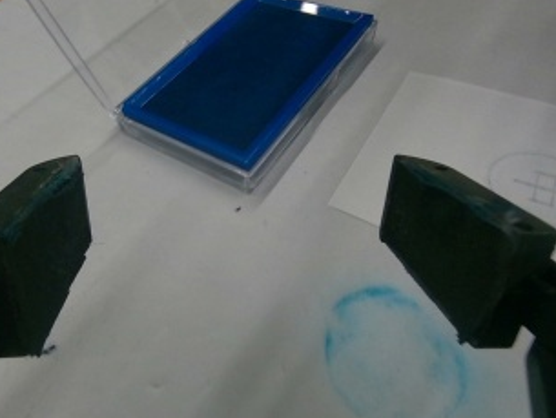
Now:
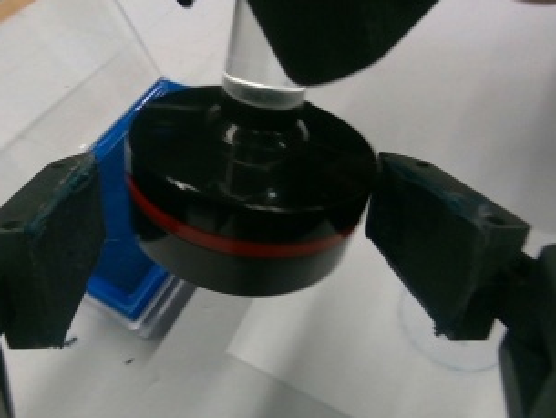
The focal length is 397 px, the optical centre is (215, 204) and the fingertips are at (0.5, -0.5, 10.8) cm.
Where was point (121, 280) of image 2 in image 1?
[234, 137]
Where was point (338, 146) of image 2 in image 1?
out of view
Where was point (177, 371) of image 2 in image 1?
[282, 219]
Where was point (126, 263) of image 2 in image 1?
[240, 123]
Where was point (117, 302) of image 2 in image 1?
[231, 154]
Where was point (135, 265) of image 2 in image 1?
[249, 124]
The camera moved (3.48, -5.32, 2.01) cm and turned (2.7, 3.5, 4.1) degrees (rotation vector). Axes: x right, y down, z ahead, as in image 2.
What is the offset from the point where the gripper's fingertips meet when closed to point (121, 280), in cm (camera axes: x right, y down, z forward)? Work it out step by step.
Same point in image 1: (234, 137)
Lens distortion: small
With the camera's turn undone = (234, 137) rotated by (-2.7, -3.5, -4.1) degrees = (206, 156)
Parallax in y = 156 - 280 = -124 px
Pixels from centre = 156 - 204 = -48 px
Depth = (focal length * move down - pixels from centre * move ahead) / parallax = (397 * (-5.32) - (-48) * 2.01) / (-124) = (-2112.04 - (-96.48)) / (-124) = -2015.56 / (-124) = 16.3 cm
Right of the camera = (x - centre x) * depth / focal length = (121 - 215) * 16.3 / 397 = -3.9 cm
Down from the camera = (y - centre y) * depth / focal length = (280 - 204) * 16.3 / 397 = 3.1 cm
From the fingertips = (right, down, depth) - fingertips = (-3.9, 3.1, 16.3) - (0.5, -0.5, 10.8) = (-4.4, 3.6, 5.5) cm
Between the fingers? no
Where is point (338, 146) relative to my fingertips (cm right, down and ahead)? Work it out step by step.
Same point in image 1: out of view, so can't triangulate
Estimated depth ~ 9.3 cm
Right of the camera = (x - centre x) * depth / focal length = (338 - 215) * 9.3 / 397 = 2.9 cm
Down from the camera = (y - centre y) * depth / focal length = (146 - 204) * 9.3 / 397 = -1.4 cm
From the fingertips = (right, down, depth) - fingertips = (2.9, -1.4, 9.3) - (0.5, -0.5, 10.8) = (2.4, -0.9, -1.5) cm
Between the fingers? maybe
